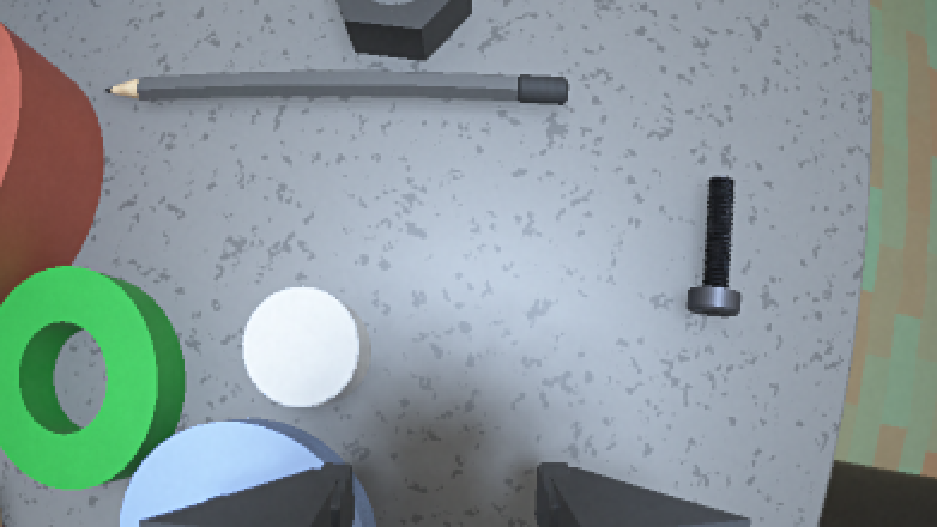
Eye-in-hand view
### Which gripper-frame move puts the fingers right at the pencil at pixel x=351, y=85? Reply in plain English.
The fingertips will meet the pencil at pixel x=351, y=85 after a gripper-frame move of 0.03 meters to the left, 0.10 meters up and 0.06 meters forward.

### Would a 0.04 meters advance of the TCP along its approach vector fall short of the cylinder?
No.

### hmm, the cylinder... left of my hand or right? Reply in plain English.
From the hand's current position, the cylinder is to the left.

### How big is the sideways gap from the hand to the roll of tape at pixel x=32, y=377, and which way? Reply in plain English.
The side offset from the fingertips to the roll of tape at pixel x=32, y=377 works out to 0.12 meters to the left.

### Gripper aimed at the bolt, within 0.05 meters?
No.

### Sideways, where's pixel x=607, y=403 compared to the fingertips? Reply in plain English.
The left/right gap between the gripper fingers and pixel x=607, y=403 measures 0.04 meters to the right.

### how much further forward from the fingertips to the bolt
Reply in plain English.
The fingertips would draw even with the bolt after a forward move of 0.04 meters.

